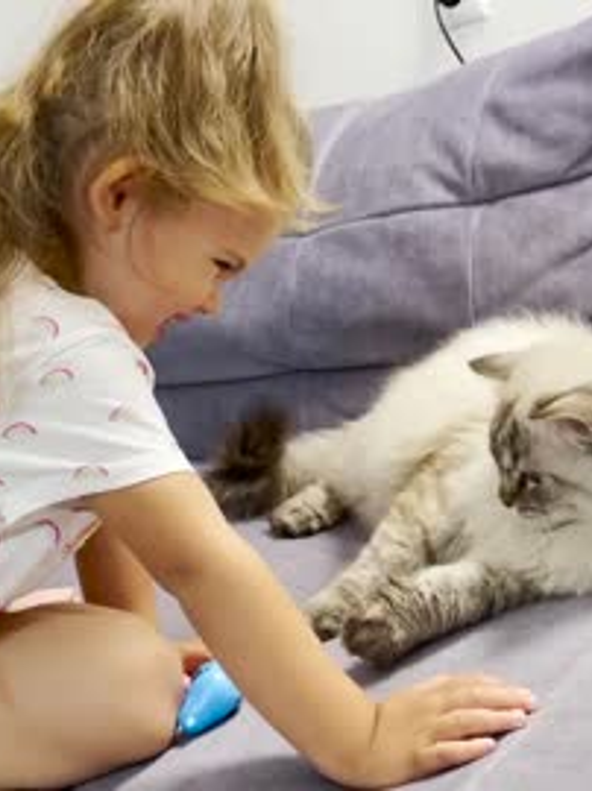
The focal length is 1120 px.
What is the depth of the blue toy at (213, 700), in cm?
105.3
